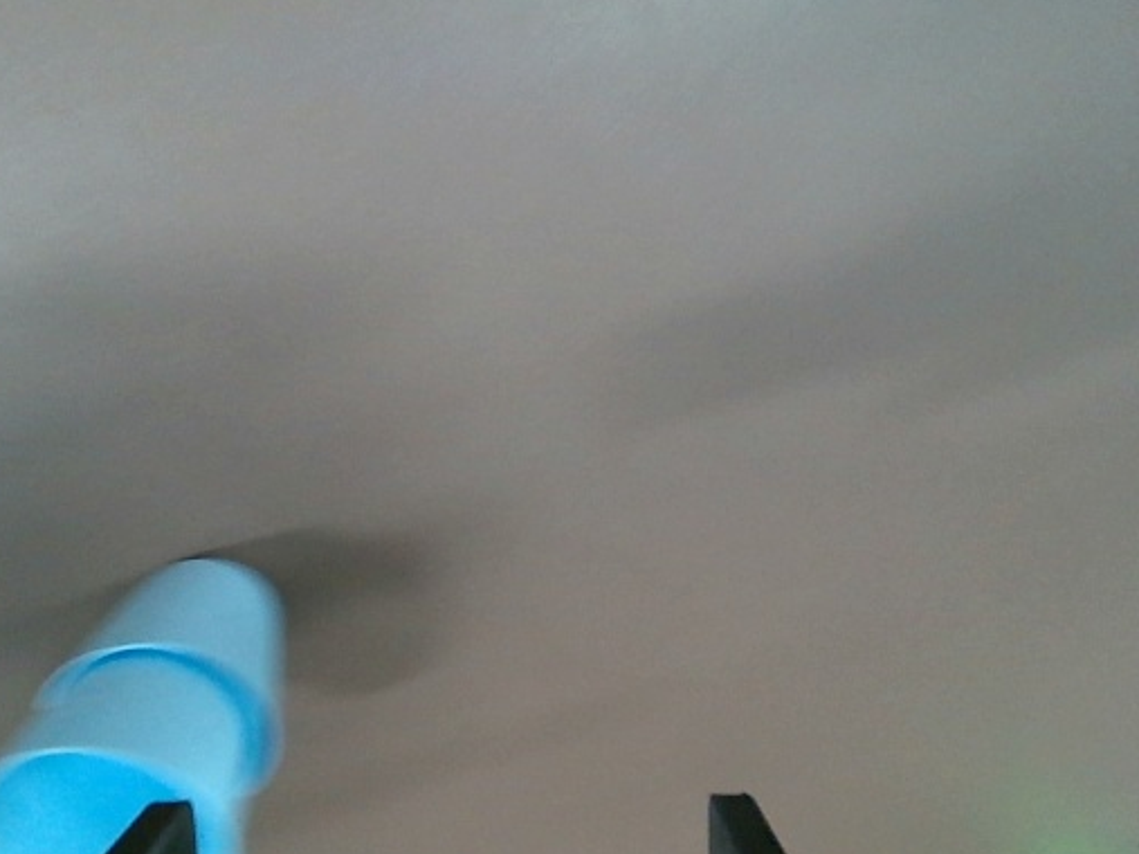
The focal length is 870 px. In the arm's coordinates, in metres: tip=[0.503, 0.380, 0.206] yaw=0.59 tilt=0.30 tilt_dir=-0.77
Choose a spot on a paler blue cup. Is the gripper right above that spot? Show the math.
Paler blue cup: at (162, 711)
Going straight down, the gripper lands at: (450, 447)
Error right in the picture ~ -0.085 m
Error up in the picture ~ -0.035 m
Picture right, in the arm's axes = (cos(yaw), sin(yaw)) = (cos(0.59), sin(0.59)) = (0.831, 0.556)
Picture up, in the arm's axes = (-sin(yaw), cos(yaw)) = (-0.556, 0.831)
Move = error right * picture right + error up * picture up = -0.085 * (0.831, 0.556) + (-0.035) * (-0.556, 0.831) = (-0.051, -0.076) m
Target = tip + move = (0.503, 0.380) + (-0.051, -0.076) = (0.452, 0.304) m
Distance to move = sqrt((-0.051)**2 + (-0.076)**2) = 0.092 m
Lined up (within 0.02 m)? 0.092 >= 0.02, so no
